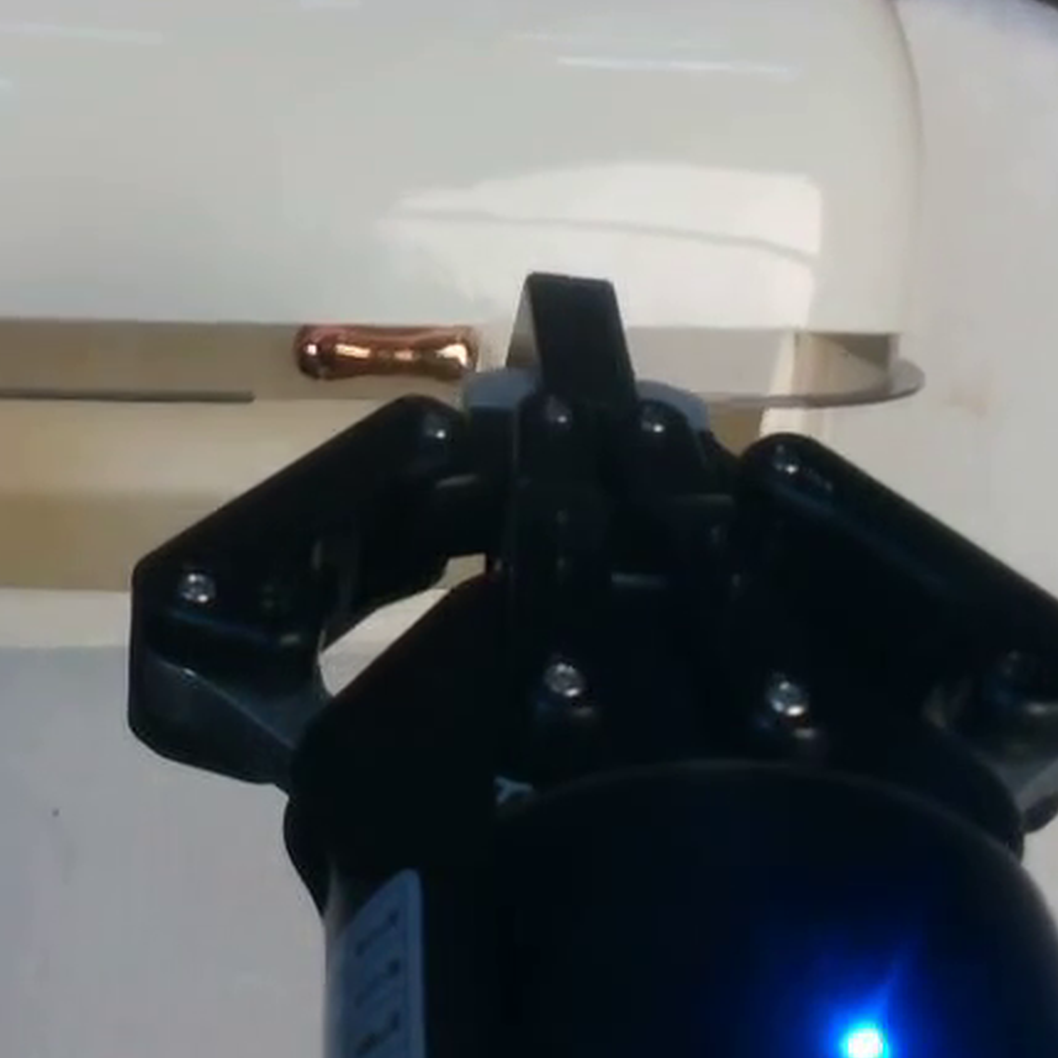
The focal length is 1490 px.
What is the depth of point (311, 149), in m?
0.358
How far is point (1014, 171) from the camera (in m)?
0.635
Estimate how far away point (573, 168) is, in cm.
36.8
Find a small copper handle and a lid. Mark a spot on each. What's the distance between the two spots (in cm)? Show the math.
Small copper handle: at (331, 353), depth ≈ 35.4 cm
Lid: at (146, 178), depth ≈ 35.3 cm
Difference in the image plane ≈ 5.9 cm
Depth difference = 35.4 - 35.3 = 0.1 cm
Total distance = √(difference in the image plane² + depth difference²) = √(5.9² + 0.1²) = 5.9 cm
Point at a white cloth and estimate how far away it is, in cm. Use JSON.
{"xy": [1017, 326], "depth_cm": 65.3}
